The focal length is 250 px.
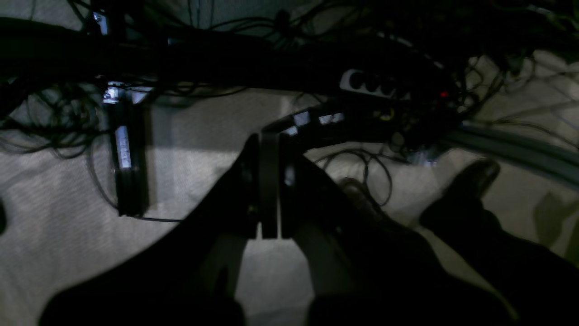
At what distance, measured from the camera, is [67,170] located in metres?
0.226

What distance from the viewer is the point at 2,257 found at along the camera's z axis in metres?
0.236
